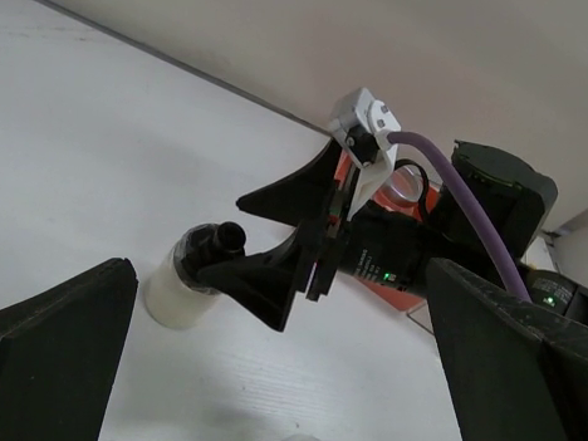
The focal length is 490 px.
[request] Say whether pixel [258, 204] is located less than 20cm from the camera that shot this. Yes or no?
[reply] No
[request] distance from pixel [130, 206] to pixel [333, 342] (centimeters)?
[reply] 26.8cm
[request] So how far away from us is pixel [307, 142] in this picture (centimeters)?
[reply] 73.3cm
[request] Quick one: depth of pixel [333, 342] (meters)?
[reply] 0.559m
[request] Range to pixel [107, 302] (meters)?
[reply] 0.131m
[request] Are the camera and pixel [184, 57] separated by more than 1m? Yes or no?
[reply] No
